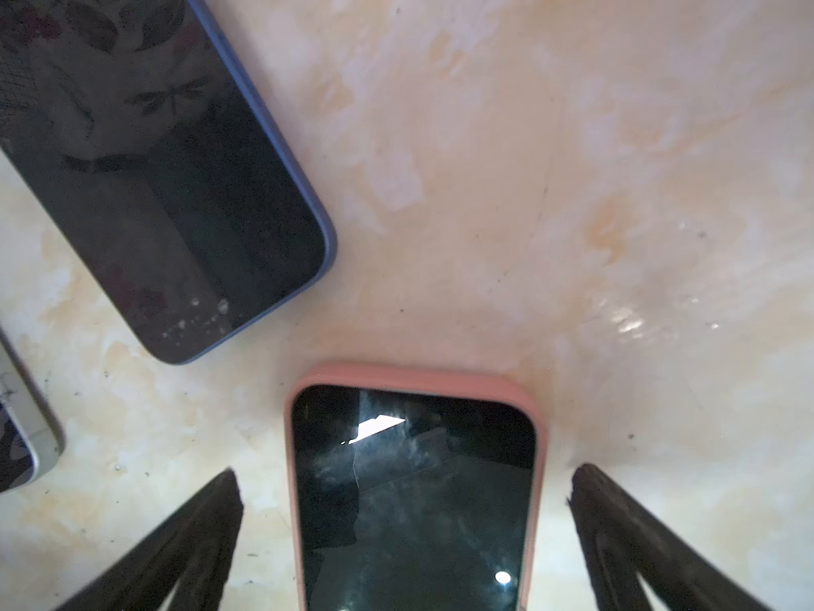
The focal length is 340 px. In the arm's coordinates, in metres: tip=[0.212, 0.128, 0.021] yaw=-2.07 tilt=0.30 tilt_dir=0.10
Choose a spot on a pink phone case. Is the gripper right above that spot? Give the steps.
Pink phone case: at (406, 373)
Where the gripper would land: (412, 475)
Gap right in the image ≈ -0.004 m
Gap up in the image ≈ 0.028 m
Image right, in the arm's axes = (cos(yaw), sin(yaw)) = (cos(-2.07), sin(-2.07)) = (-0.479, -0.878)
Image up, in the arm's axes = (-sin(yaw), cos(yaw)) = (0.878, -0.479)
Move = gap right × image right + gap up × image up = -0.004 × (-0.479, -0.878) + 0.028 × (0.878, -0.479) = (0.027, -0.010) m
Goal = tip + move = (0.212, 0.128) + (0.027, -0.010) = (0.239, 0.118) m
Length of the move = √(0.027² + (-0.010)²) = 0.029 m
Lined up (within 0.02 m)? 0.029 ≥ 0.02, so no
